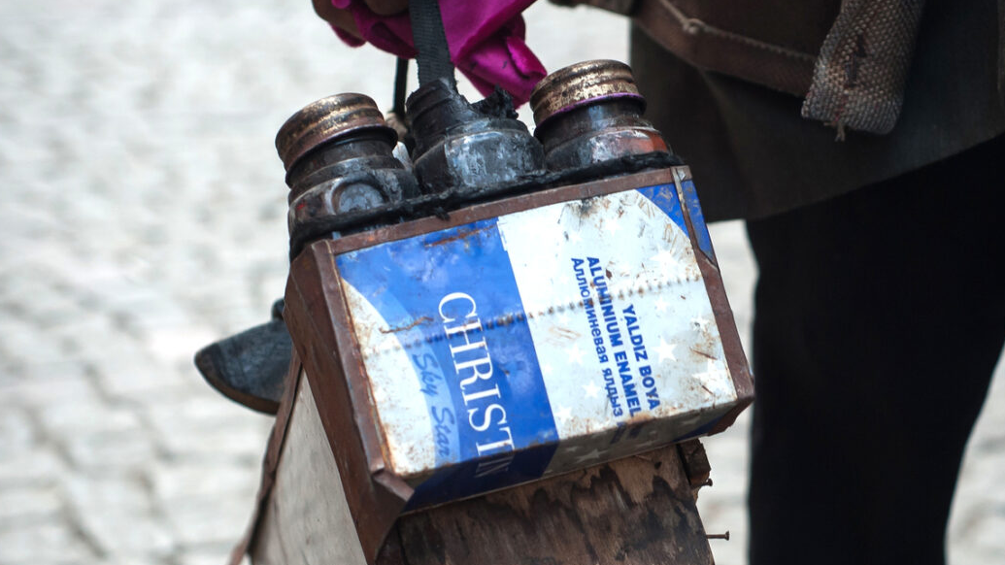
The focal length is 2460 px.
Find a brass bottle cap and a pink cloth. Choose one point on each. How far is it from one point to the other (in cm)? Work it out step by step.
Brass bottle cap: pixel (329, 125), depth ≈ 122.1 cm
Pink cloth: pixel (465, 14), depth ≈ 130.7 cm
Gap in the image plane ≈ 8.8 cm
Depth gap = 130.7 − 122.1 = 8.6 cm
Distance = √(gap in the image plane² + depth gap²) = √(8.8² + 8.6²) = 12.3 cm
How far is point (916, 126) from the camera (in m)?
1.33
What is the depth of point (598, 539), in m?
1.26
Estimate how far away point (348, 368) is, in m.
1.14
